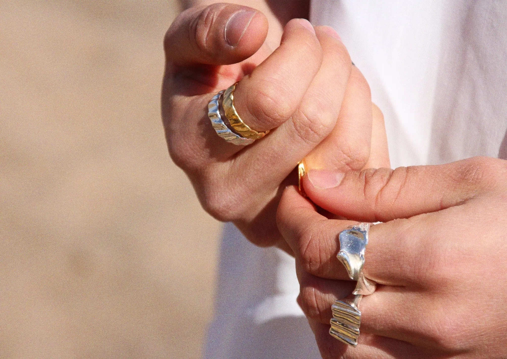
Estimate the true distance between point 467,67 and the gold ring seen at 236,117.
9.9 cm
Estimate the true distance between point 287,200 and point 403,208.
4.6 cm
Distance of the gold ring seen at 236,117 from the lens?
25.2 cm
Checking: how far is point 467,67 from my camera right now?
28.7 cm
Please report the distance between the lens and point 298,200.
27.0 cm
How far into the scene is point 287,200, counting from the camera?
27.0 cm
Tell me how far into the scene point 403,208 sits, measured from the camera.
24.5 cm
